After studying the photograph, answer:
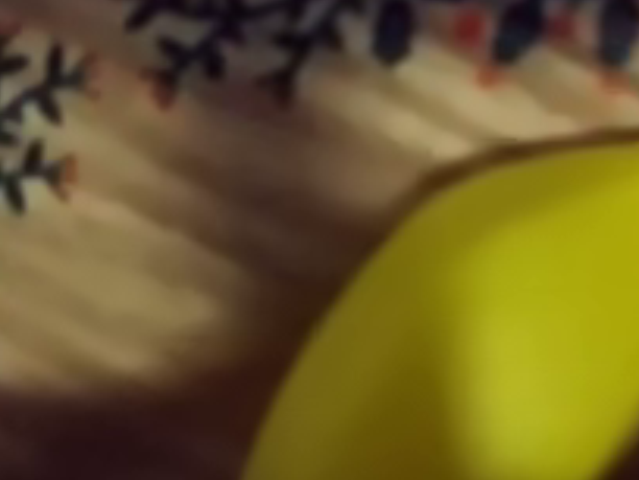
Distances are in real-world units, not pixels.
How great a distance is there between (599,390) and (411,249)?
24 mm

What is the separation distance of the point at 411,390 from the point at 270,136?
0.04m

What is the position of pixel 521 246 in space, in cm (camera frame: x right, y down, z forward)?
(2.0, 0.1, 11.8)

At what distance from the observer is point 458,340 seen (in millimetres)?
117

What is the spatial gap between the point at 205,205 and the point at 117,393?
25mm

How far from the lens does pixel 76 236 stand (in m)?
0.14

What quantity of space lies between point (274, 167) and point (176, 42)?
18 mm

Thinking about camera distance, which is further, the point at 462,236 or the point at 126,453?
the point at 126,453

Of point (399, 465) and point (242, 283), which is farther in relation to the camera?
point (242, 283)

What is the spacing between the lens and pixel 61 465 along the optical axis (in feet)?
0.48

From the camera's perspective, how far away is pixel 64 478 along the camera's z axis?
145mm

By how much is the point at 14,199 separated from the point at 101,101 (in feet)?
0.05

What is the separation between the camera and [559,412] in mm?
117

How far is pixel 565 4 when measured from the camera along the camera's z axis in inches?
5.10

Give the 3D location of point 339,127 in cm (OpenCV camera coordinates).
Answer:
(0.2, -1.3, 13.6)

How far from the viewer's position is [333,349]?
124mm

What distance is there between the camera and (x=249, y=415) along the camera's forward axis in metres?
0.14

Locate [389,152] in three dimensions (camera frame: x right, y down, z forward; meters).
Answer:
(0.008, -0.010, 0.135)

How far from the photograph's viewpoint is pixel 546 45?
130 mm

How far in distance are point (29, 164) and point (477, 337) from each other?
5.8cm

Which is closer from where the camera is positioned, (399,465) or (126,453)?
(399,465)
